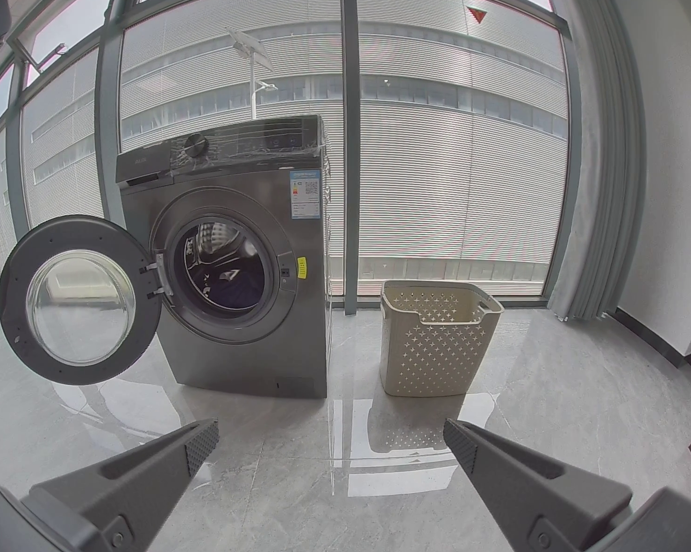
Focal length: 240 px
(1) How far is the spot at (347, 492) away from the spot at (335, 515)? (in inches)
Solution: about 2.7 inches
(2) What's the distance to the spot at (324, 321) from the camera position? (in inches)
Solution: about 25.6 inches
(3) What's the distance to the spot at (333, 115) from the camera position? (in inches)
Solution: about 44.0 inches
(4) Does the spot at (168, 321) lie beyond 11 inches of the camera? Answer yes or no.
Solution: yes
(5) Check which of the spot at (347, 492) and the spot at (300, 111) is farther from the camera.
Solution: the spot at (300, 111)
